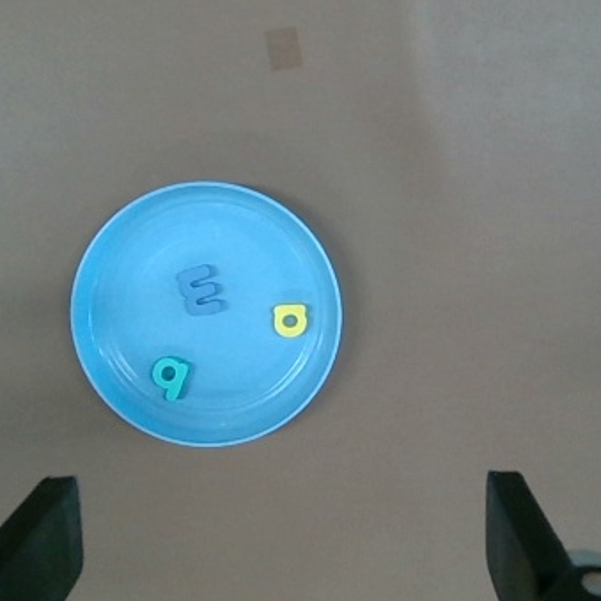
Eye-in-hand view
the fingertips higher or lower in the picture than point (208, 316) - lower
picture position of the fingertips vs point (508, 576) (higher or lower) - higher
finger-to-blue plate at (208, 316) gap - 14.6 inches
